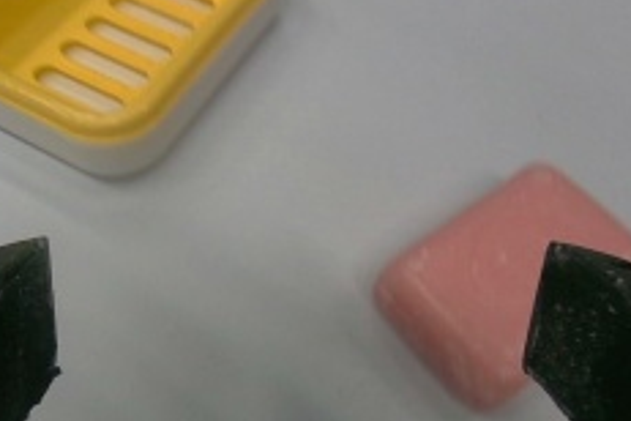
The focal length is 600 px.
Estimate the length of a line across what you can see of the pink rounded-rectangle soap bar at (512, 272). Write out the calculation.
True size ≈ 7.7 cm
Opposite edges: (422, 357), (592, 198)
Size in the image = √((592 − 422)² + (357 − 198)²) = 233 px
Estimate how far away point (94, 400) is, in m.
0.19
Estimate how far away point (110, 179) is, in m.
0.23
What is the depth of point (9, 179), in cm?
22.9
